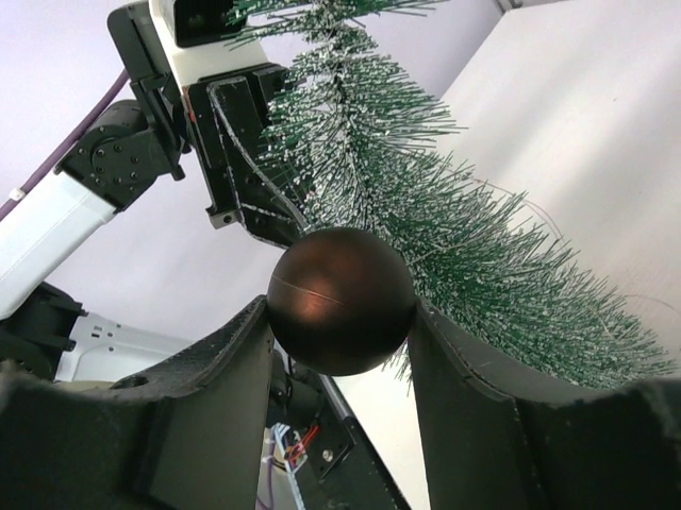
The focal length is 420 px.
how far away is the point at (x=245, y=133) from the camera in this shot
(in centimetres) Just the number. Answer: 24.4
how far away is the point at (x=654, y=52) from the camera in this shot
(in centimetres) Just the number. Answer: 49.7
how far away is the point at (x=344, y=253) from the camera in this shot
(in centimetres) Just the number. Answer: 12.5
